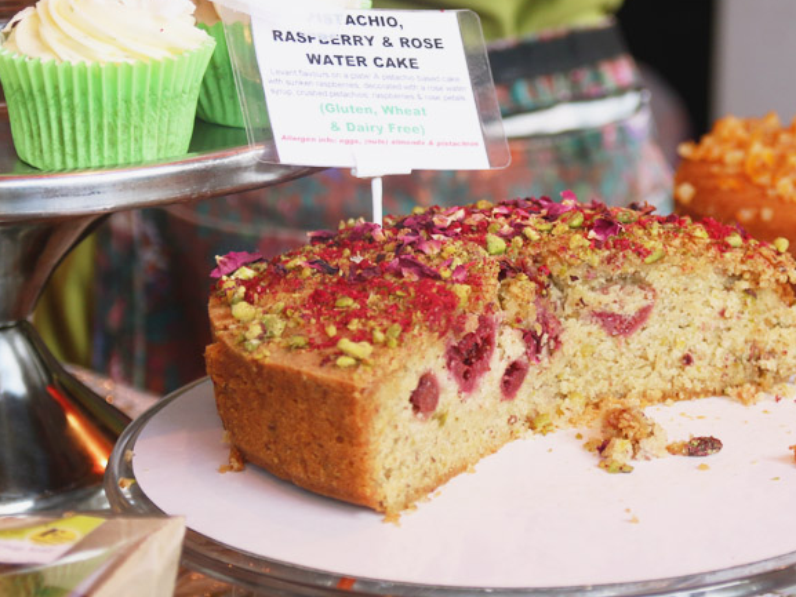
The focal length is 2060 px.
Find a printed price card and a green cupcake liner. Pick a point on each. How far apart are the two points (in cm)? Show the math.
Printed price card: pixel (378, 90), depth ≈ 75.7 cm
Green cupcake liner: pixel (100, 106), depth ≈ 74.0 cm
Difference in the image plane ≈ 9.9 cm
Depth difference = 75.7 − 74.0 = 1.7 cm
Total distance = √(difference in the image plane² + depth difference²) = √(9.9² + 1.7²) = 10.0 cm
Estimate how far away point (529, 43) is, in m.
1.099
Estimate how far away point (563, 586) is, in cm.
63.6
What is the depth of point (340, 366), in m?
0.704
